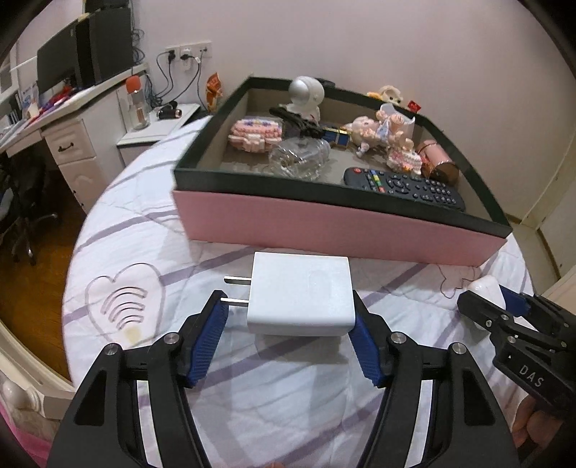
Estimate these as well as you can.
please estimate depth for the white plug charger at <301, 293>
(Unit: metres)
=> 0.100
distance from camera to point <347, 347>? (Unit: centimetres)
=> 11.7
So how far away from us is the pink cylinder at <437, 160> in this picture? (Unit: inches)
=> 7.9
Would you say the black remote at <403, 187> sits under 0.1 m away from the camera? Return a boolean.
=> False
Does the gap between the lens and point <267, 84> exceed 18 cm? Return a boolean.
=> True
